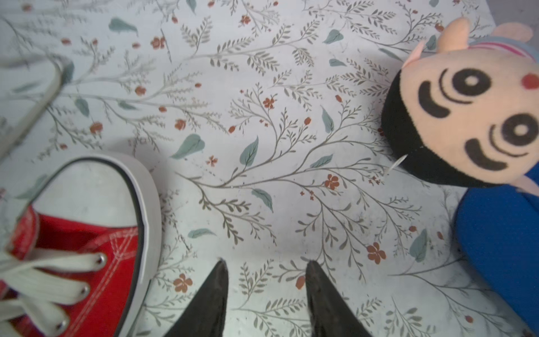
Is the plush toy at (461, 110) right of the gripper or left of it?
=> Right, judging by the image.
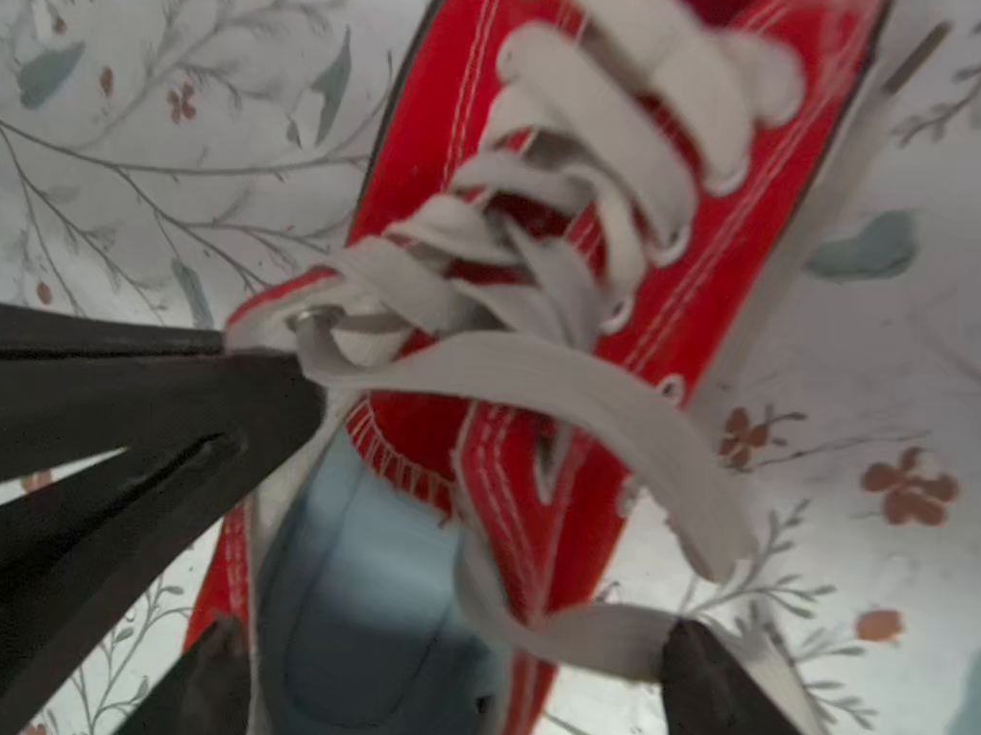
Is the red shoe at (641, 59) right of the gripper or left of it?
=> Right, judging by the image.
